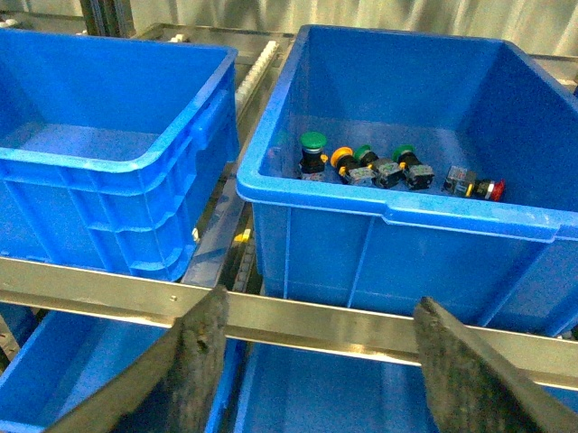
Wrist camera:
the metal rail near (317, 323) along-axis offset from fingertips (millimetres): 184
wrist-cam vertical offset from the tool axis to the metal rail near (317, 323) (millimetres; use signs: + is up): -199
